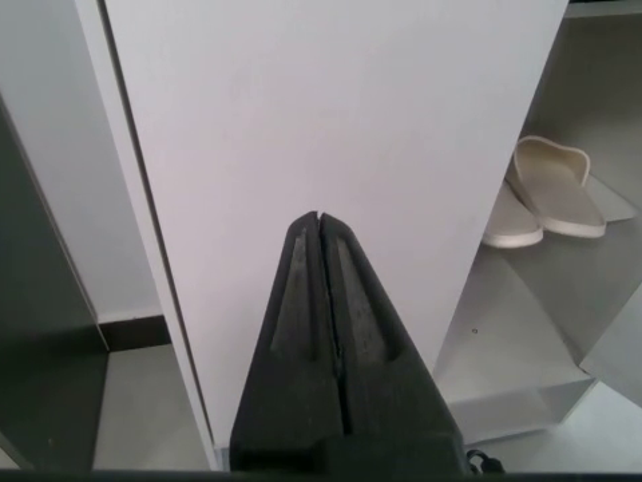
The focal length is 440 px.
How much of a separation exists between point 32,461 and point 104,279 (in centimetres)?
23.7

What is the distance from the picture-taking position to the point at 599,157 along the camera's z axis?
18.44 inches

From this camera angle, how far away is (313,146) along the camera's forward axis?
23.6cm

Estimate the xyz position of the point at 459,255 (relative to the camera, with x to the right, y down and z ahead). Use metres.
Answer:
(0.098, 0.010, 0.321)

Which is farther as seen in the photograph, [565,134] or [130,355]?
[130,355]

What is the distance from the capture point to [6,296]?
14.37 inches

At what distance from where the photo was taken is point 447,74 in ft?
0.76

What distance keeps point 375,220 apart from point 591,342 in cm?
35.5

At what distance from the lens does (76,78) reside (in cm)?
40.3

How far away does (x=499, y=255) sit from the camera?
64.2 cm

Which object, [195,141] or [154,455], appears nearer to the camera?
[195,141]

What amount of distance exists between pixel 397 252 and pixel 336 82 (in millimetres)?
130

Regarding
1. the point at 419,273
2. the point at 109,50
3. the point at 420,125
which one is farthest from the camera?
the point at 419,273

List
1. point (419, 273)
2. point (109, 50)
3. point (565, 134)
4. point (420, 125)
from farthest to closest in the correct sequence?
1. point (565, 134)
2. point (419, 273)
3. point (420, 125)
4. point (109, 50)

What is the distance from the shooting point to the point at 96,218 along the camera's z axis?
1.644ft

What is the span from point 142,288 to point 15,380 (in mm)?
230

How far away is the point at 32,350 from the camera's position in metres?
0.40

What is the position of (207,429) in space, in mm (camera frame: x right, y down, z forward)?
(-106, 177, 400)

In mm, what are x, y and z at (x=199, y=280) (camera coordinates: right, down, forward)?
(-79, 26, 278)

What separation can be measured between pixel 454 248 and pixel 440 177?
65mm

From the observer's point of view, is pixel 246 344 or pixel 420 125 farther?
pixel 246 344

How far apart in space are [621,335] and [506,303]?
0.436 ft

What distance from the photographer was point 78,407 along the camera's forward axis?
49.3cm
